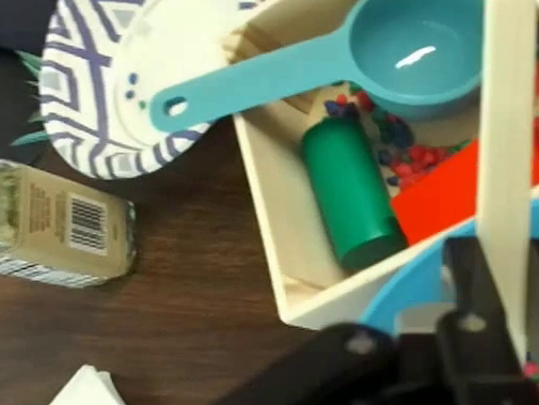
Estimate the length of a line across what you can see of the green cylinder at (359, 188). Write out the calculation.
Actual span: about 2.8 cm
Edge pixels: (318, 203), (382, 180)
Span in pixels = sqrt((382 - 318)^2 + (203 - 180)^2) = 68 px
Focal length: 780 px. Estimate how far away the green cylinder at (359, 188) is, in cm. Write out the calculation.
Distance = focal length * actual span / span in pixels = 780 * 2.8 / 68 = 32.1 cm
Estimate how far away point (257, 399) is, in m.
0.107
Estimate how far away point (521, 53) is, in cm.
16.4
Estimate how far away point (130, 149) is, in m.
0.410
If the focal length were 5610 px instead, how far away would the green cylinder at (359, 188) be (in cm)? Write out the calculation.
Distance = focal length * actual span / span in pixels = 5610 * 2.8 / 68 = 231.0 cm
